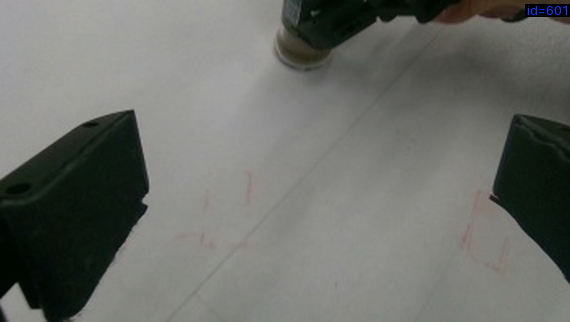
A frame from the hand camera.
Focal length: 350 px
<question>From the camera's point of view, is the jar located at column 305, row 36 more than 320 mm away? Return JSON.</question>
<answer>{"result": false}</answer>
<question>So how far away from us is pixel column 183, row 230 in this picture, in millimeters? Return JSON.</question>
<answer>{"result_mm": 182}</answer>
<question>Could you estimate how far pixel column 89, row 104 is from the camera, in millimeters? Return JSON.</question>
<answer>{"result_mm": 210}</answer>
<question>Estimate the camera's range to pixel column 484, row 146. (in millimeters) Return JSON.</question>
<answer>{"result_mm": 228}</answer>
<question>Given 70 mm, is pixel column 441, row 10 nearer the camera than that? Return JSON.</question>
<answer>{"result": false}</answer>
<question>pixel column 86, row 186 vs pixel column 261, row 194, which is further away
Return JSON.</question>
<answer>{"result": "pixel column 261, row 194"}</answer>
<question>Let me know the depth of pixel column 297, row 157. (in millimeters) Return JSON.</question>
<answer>{"result_mm": 209}</answer>
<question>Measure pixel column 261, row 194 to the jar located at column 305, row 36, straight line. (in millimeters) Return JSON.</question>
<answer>{"result_mm": 98}</answer>
